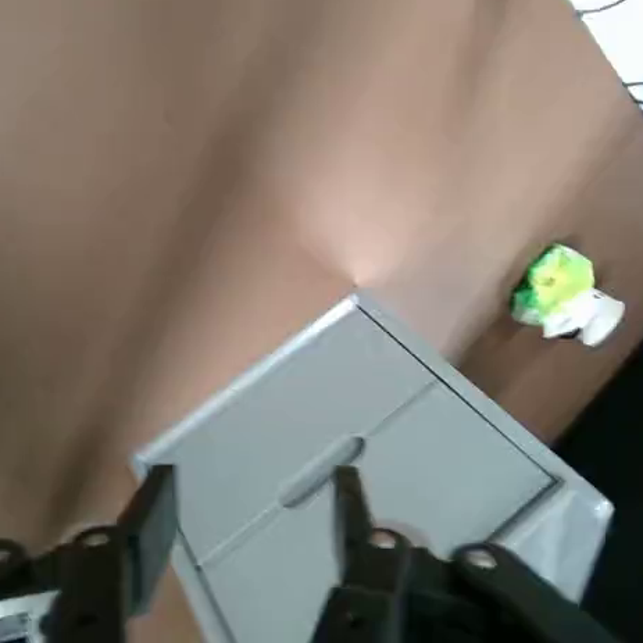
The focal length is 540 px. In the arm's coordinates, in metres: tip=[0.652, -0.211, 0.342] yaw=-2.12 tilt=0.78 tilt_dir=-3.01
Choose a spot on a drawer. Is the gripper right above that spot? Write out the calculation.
Drawer: pixel (271, 449)
Spot straight below the gripper: (26, 126)
Error right in the picture ≈ 0.121 m
Error up in the picture ≈ -0.332 m
Picture right, in the arm's axes = (cos(yaw), sin(yaw)) = (cos(-2.12), sin(-2.12)) = (-0.522, -0.853)
Picture up, in the arm's axes = (-sin(yaw), cos(yaw)) = (0.853, -0.522)
Move = error right * picture right + error up * picture up = 0.121 * (-0.522, -0.853) + (-0.332) * (0.853, -0.522) = (-0.346, 0.070) m
Goal = tip + move = (0.652, -0.211) + (-0.346, 0.070) = (0.306, -0.141) m
Length of the move = sqrt((-0.346)^2 + 0.070^2) = 0.353 m
Lined up (within 0.02 m)? 0.353 >= 0.02, so no
